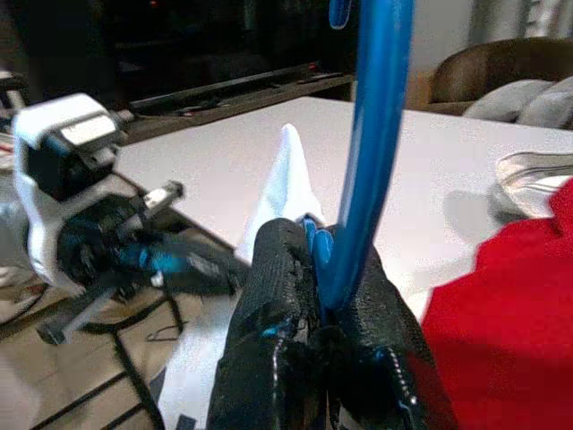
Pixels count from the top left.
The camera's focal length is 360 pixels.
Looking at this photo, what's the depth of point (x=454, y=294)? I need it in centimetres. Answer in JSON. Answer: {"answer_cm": 23.7}
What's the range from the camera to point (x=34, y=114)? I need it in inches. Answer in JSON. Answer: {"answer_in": 6.5}
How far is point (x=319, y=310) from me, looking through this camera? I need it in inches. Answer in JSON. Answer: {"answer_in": 2.6}
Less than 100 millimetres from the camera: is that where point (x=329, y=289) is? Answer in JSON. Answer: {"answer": true}
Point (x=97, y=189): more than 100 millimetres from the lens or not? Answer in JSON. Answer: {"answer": true}
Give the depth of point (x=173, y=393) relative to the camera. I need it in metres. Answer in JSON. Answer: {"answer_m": 0.227}
